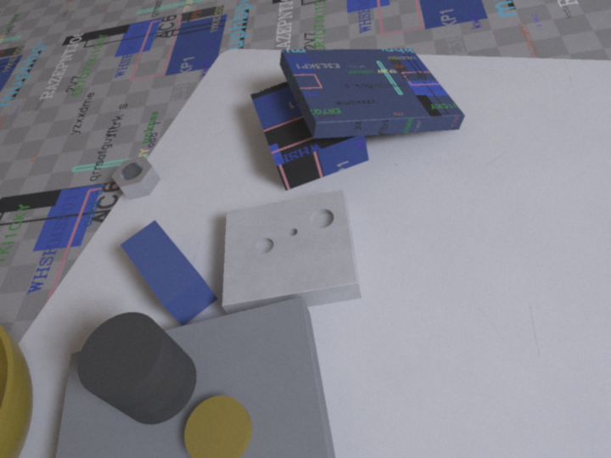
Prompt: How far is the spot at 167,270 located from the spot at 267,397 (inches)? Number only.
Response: 4.5

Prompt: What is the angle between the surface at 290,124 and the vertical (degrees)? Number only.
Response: 90

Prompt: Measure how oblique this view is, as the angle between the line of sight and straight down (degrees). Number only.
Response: 39

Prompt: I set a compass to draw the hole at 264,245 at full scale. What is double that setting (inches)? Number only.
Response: 0.5

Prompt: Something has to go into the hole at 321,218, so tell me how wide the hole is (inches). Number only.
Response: 0.7

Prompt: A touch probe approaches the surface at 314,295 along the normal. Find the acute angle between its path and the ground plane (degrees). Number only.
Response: 0

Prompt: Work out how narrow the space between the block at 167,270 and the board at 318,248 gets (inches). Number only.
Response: 0.4

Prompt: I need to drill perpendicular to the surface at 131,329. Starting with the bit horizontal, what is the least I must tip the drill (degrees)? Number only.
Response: 90

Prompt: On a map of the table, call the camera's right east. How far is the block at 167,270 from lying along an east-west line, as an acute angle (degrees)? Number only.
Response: 51

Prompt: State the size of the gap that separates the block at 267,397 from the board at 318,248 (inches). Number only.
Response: 0.2

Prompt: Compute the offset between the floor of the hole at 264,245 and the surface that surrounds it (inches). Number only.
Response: 0.2

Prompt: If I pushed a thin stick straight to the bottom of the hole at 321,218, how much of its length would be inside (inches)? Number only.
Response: 0.2

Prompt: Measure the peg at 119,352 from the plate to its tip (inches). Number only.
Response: 1.9

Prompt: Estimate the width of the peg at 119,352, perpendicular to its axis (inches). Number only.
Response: 1.8

